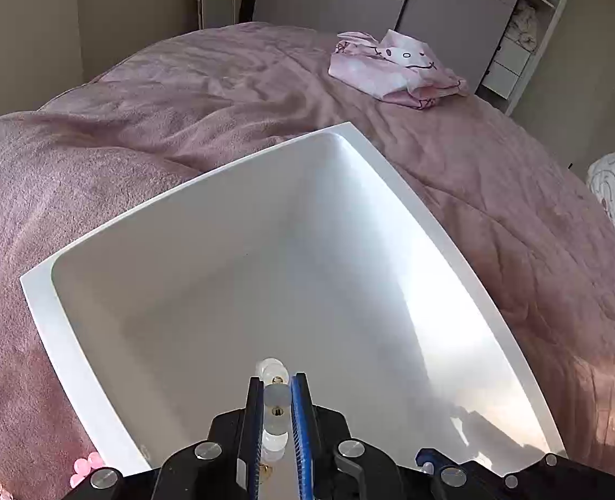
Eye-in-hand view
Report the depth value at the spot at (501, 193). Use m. Roughly 0.543 meters.
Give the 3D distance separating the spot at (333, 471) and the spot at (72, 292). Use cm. Roughly 12.1 centimeters.
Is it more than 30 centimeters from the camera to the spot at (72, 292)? No.
